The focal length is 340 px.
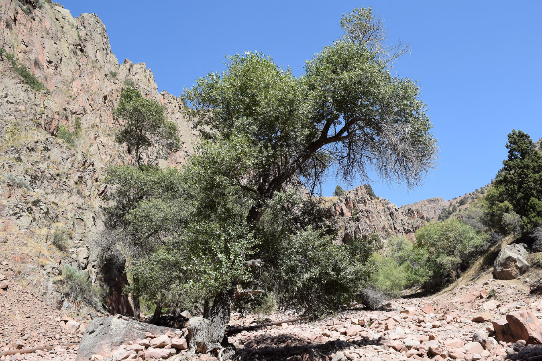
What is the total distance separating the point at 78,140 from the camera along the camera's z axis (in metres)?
32.2

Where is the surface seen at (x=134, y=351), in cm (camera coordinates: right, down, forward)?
(-377, 473, 933)

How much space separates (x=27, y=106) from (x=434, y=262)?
40778 mm

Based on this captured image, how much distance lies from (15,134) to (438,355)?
25401mm

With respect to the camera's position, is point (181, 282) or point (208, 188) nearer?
point (208, 188)

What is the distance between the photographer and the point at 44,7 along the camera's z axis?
129 ft

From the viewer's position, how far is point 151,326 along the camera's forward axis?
11641 millimetres

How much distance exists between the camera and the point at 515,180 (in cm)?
3127

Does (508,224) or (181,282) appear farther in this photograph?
(508,224)

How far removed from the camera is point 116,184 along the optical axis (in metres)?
29.1

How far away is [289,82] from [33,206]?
16.8 metres

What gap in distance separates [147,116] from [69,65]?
10567 mm

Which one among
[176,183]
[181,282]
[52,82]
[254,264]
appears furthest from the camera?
[52,82]

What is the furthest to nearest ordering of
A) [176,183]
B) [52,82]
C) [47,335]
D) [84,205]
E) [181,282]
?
[52,82], [176,183], [84,205], [181,282], [47,335]

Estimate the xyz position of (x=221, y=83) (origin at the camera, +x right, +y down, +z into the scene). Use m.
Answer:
(-1.85, -3.64, 12.68)

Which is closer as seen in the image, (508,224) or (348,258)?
(348,258)

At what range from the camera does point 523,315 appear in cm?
962

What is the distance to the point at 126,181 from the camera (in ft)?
93.5

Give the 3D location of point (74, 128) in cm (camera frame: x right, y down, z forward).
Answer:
(-1940, -509, 3331)

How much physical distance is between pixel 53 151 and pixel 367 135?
2133cm

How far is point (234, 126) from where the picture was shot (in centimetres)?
1149

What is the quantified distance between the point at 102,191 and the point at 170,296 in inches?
564

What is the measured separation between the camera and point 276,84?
37.9 feet
